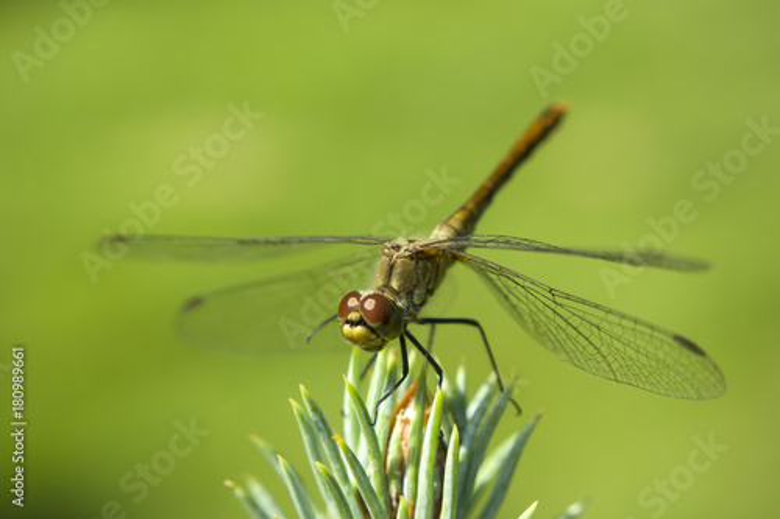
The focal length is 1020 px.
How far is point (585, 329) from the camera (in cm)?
9.1
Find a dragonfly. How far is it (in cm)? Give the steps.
Pixel: (420, 281)
Edges: (102, 243), (715, 365)
Apparent size = sqrt((715 - 102)^2 + (365 - 243)^2) = 625 px
Physical size ≈ 5.7 cm
Distance = focal length * physical size / apparent size = 1020 * 5.7 / 625 = 9.3 cm
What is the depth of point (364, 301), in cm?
8.6
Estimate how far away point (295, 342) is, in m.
0.100
